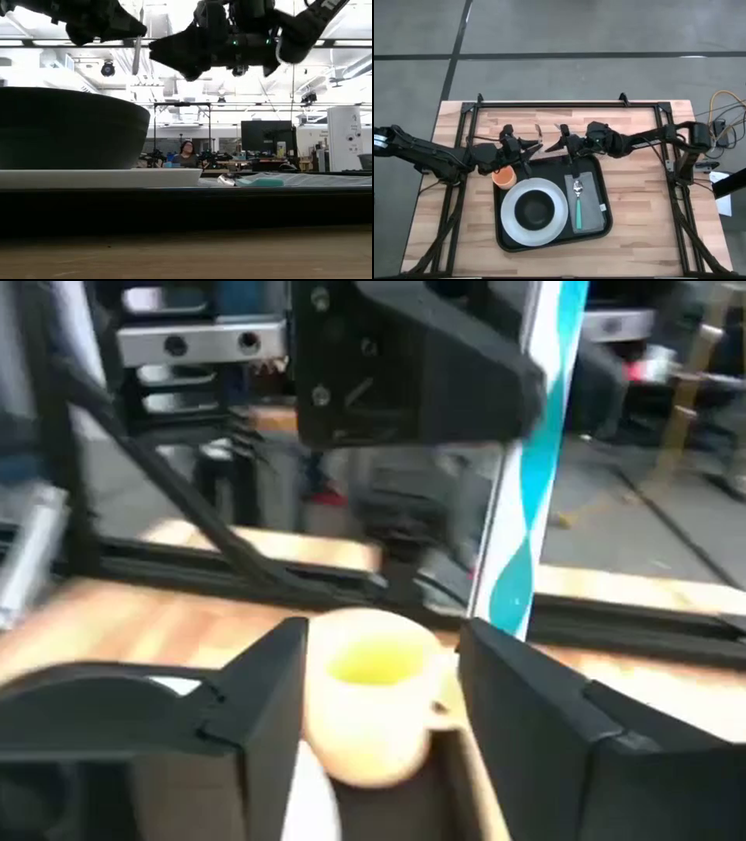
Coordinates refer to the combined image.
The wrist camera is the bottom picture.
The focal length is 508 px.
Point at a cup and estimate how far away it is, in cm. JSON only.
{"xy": [378, 689], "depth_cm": 28.6}
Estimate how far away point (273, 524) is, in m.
1.737
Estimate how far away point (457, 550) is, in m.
0.496
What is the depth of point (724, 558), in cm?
263.7
